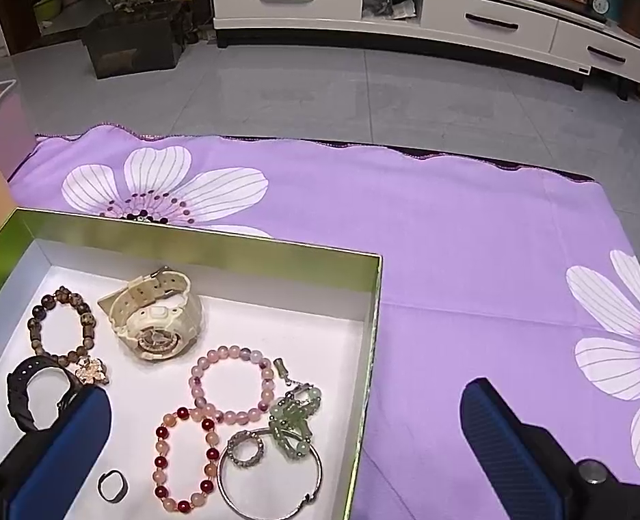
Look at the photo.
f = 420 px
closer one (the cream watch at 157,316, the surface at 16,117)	the cream watch at 157,316
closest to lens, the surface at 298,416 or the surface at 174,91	the surface at 298,416
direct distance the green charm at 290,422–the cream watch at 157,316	10.4cm
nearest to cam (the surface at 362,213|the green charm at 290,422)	the green charm at 290,422
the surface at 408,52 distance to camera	160.8cm
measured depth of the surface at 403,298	31.5cm
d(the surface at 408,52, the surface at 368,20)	22.7cm
